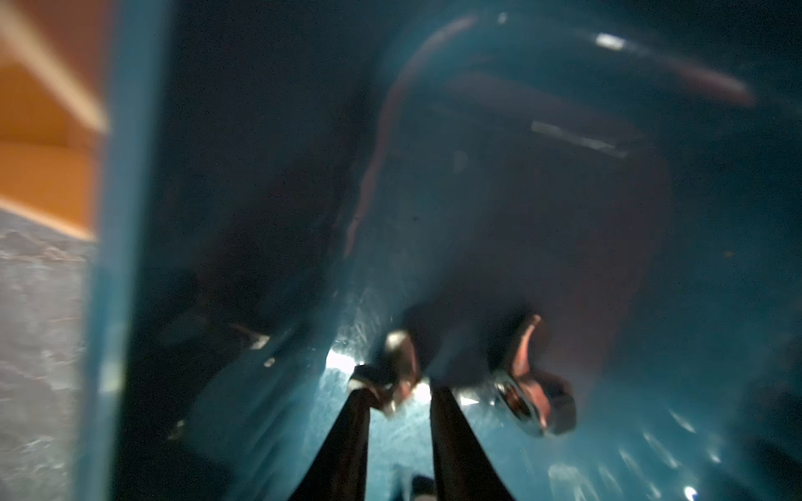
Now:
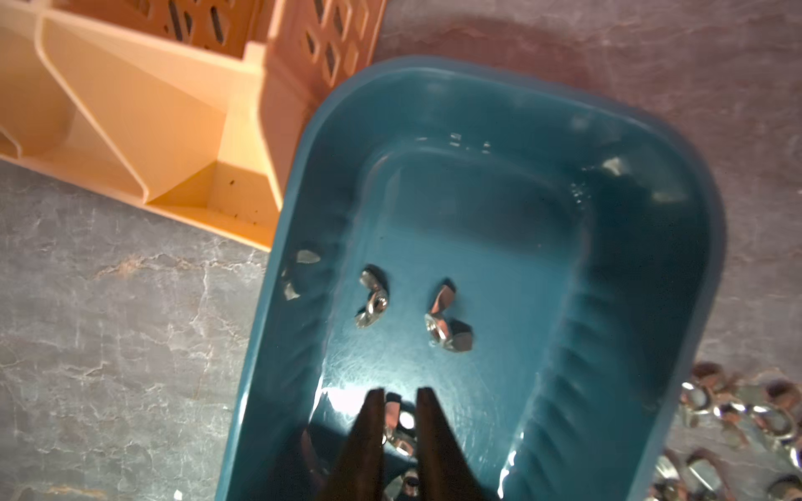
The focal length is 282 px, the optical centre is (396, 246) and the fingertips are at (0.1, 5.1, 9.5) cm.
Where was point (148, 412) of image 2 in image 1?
[35, 474]
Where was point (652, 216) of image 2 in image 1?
out of view
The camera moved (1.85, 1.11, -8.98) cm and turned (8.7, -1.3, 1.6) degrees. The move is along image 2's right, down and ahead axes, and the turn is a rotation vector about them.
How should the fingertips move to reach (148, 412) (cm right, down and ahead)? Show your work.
Same point in image 1: (35, 474)
Lens distortion: small
Without the rotation = (35, 474) rotated by (-8.7, 1.3, -1.6) degrees = (6, 558)
Disparity in y = 558 − 412 = 146 px
Pixels from centre = 558 − 246 = 312 px
Depth = (focal length × move down − pixels from centre × move ahead) ÷ disparity = (282 × 1.11 − 312 × (-8.98)) ÷ 146 = (313.02 − (-2801.76)) ÷ 146 = 3114.78 ÷ 146 = 21.3 cm
Right of the camera ≈ -18.8 cm
Down from the camera ≈ 11.7 cm
Offset = (right, down, depth) − fingertips = (-18.8, 11.7, 21.3) − (0.1, 5.1, 9.5) = (-18.9, 6.6, 11.8) cm
Is that point where the fingertips would close? no
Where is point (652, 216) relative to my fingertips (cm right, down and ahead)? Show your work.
Same point in image 1: out of view, so can't triangulate
Depth by eye ≈ 12.2 cm
Right of the camera = (x − centre x) × depth ÷ focal length = (652 − 396) × 12.2 ÷ 282 = 11.1 cm
Down from the camera = (y − centre y) × depth ÷ focal length = (216 − 246) × 12.2 ÷ 282 = -1.3 cm
Offset = (right, down, depth) − fingertips = (11.1, -1.3, 12.2) − (0.1, 5.1, 9.5) = (11.0, -6.4, 2.7) cm
Is that point where the fingertips would close? no
